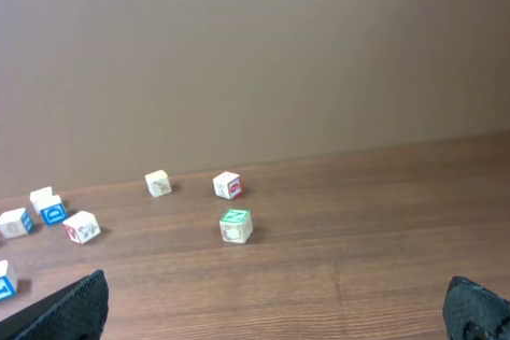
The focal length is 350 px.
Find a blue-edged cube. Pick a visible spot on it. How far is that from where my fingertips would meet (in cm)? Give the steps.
Where the fingertips would meet: at (275, 293), depth ≈ 9.5 cm
Blue-edged cube: at (51, 208), depth ≈ 52.2 cm
Forward = object depth - fingertip depth = 52.2 - 9.5 = 42.7 cm
Right of the fingertips ≈ -34.0 cm
Down from the fingertips ≈ 3.1 cm
Straight-line distance = sqrt(forward^2 + right^2 + down^2) = sqrt(42.7^2 + (-34.0)^2 + 3.1^2) = 54.7 cm
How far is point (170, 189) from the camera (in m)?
0.576
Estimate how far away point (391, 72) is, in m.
0.585
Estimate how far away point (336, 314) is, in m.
0.315
